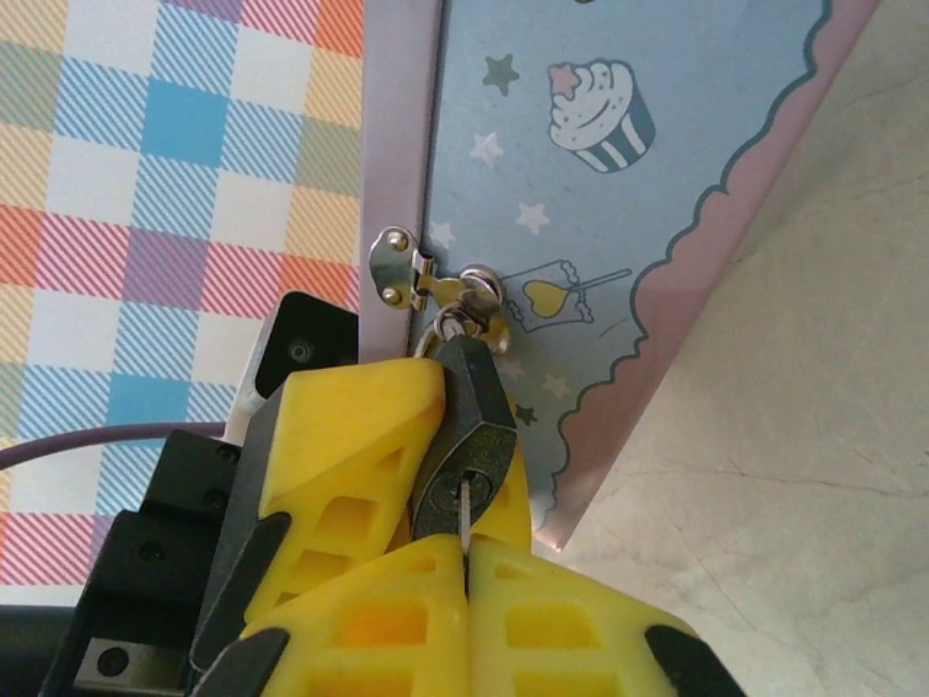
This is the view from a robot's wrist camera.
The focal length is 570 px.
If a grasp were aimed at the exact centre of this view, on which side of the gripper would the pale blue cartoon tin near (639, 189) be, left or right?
right

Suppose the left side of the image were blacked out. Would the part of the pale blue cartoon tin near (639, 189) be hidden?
no

